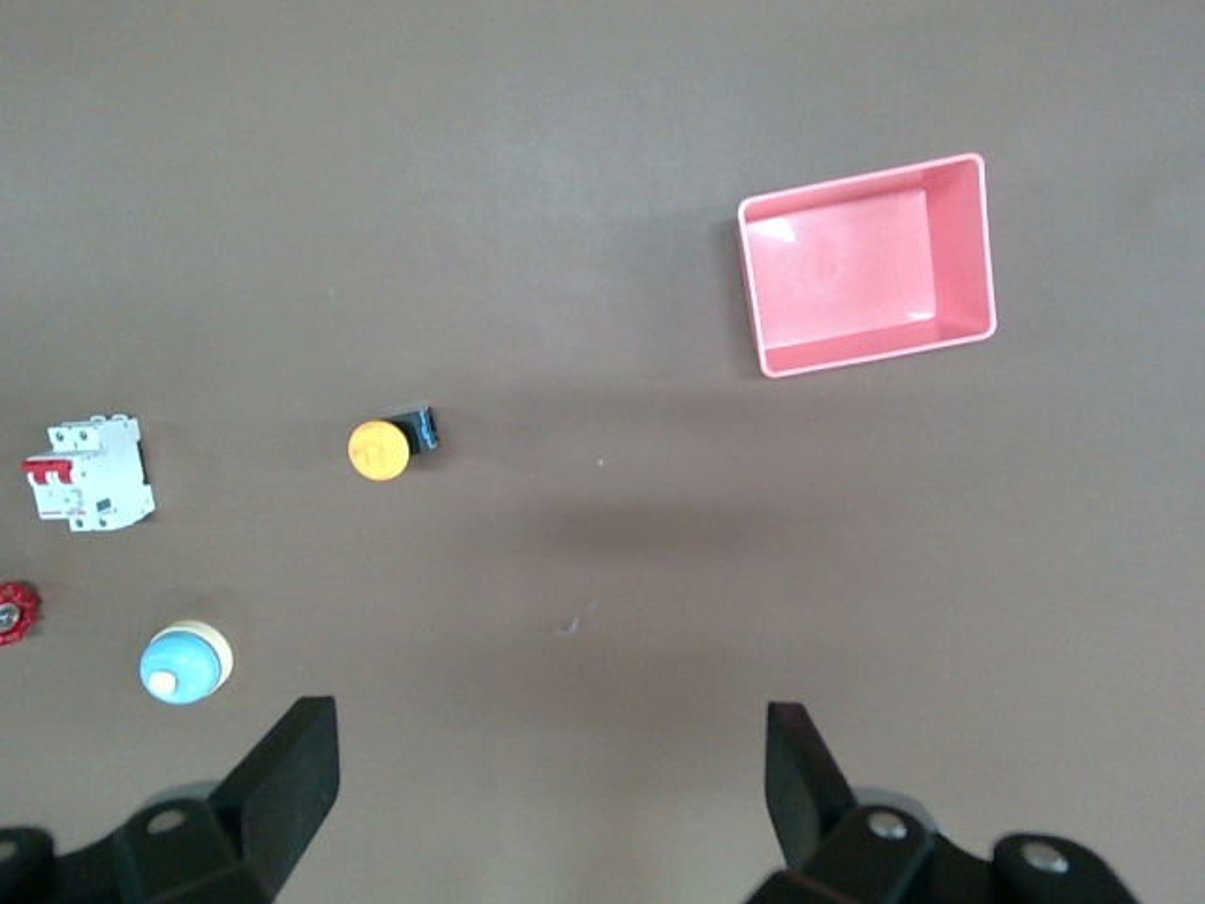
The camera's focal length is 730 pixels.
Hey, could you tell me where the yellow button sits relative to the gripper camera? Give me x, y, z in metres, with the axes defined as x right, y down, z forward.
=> (-0.146, -0.002, 0.466)
